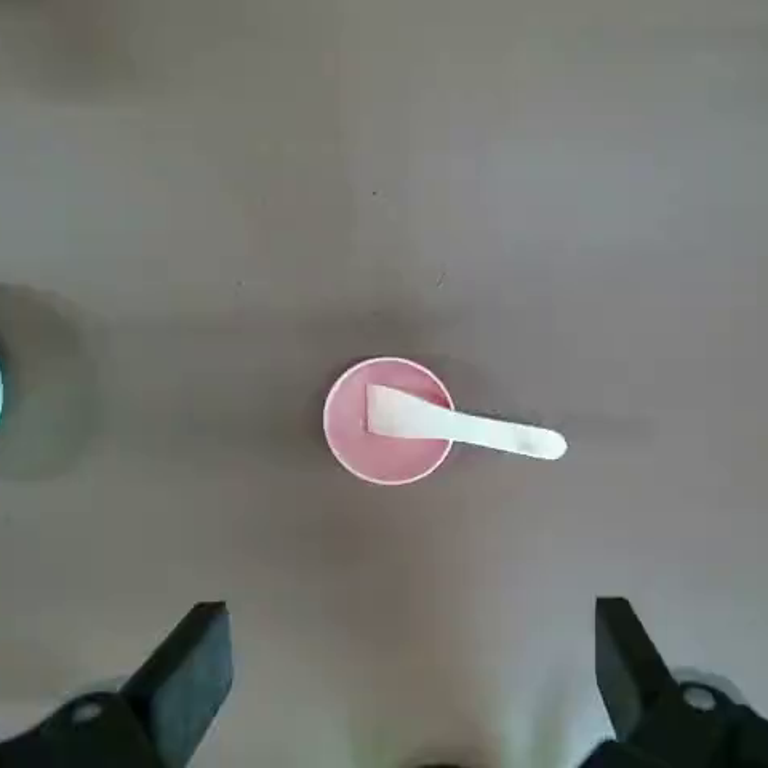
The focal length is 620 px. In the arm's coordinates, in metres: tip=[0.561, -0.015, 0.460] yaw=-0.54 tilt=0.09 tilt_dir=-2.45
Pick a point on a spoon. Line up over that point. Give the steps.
Spoon: at (397, 415)
Going straight down, the gripper lands at: (458, 348)
Error right in the picture ≈ -0.059 m
Error up in the picture ≈ -0.061 m
Picture right, in the arm's axes = (cos(yaw), sin(yaw)) = (cos(-0.54), sin(-0.54)) = (0.858, -0.514)
Picture up, in the arm's axes = (-sin(yaw), cos(yaw)) = (0.514, 0.858)
Move = error right * picture right + error up * picture up = -0.059 * (0.858, -0.514) + (-0.061) * (0.514, 0.858) = (-0.082, -0.022) m
Goal = tip + move = (0.561, -0.015) + (-0.082, -0.022) = (0.479, -0.037) m
Distance to move = sqrt((-0.082)^2 + (-0.022)^2) = 0.085 m
Lined up before moving (within 0.02 m)? 0.085 >= 0.02, so no
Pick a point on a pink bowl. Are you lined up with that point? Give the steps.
Pink bowl: at (380, 460)
Going straight down, the gripper lands at: (458, 348)
Error right in the picture ≈ -0.076 m
Error up in the picture ≈ -0.103 m
Picture right, in the arm's axes = (cos(yaw), sin(yaw)) = (cos(-0.54), sin(-0.54)) = (0.858, -0.514)
Picture up, in the arm's axes = (-sin(yaw), cos(yaw)) = (0.514, 0.858)
Move = error right * picture right + error up * picture up = -0.076 * (0.858, -0.514) + (-0.103) * (0.514, 0.858) = (-0.118, -0.049) m
Goal = tip + move = (0.561, -0.015) + (-0.118, -0.049) = (0.443, -0.064) m
Distance to move = sqrt((-0.118)^2 + (-0.049)^2) = 0.128 m
Lined up (within 0.02 m)? 0.128 >= 0.02, so no
